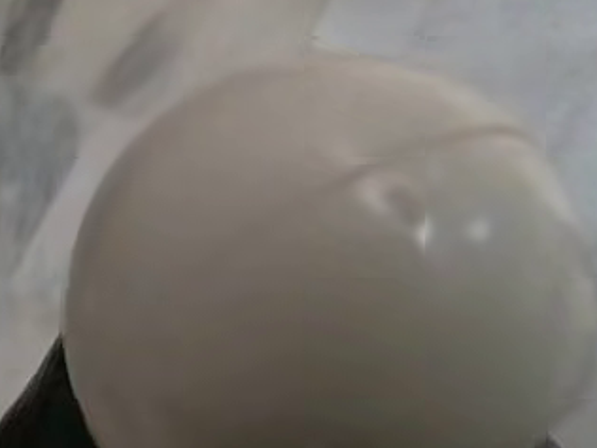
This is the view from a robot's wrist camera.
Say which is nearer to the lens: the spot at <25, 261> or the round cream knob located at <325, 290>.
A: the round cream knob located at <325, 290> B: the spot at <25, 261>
A
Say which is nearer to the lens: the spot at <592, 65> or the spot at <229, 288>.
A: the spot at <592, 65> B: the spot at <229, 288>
B
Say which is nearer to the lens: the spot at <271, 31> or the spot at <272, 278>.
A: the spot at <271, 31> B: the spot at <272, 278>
B
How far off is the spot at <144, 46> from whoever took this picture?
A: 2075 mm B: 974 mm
B
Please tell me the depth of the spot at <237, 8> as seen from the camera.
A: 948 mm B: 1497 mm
A
